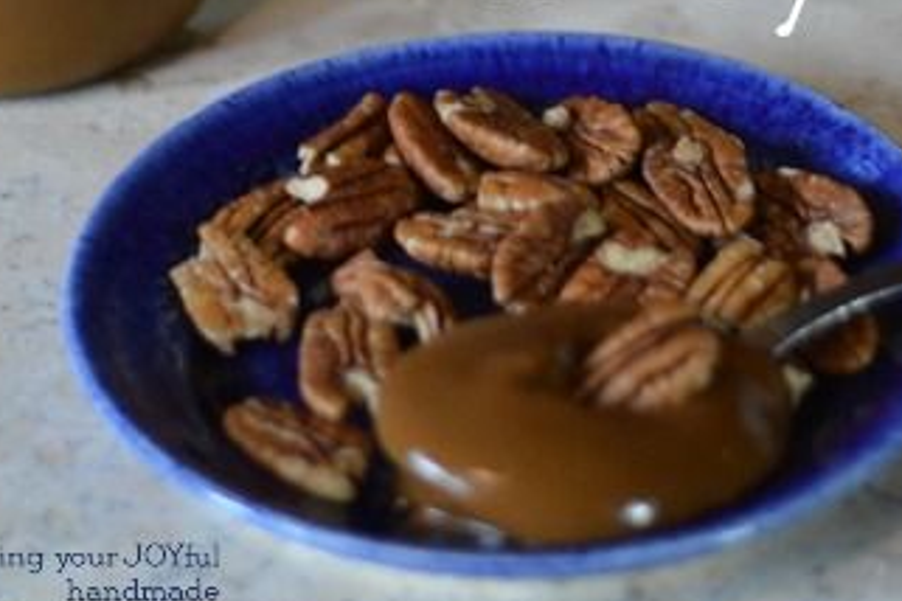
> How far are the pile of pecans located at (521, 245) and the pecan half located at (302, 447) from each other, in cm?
6.2
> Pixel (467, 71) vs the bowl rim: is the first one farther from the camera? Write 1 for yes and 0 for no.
1
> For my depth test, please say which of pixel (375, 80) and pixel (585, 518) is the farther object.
pixel (375, 80)
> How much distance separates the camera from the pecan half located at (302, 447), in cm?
57.6
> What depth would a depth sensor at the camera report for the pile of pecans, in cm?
61.7
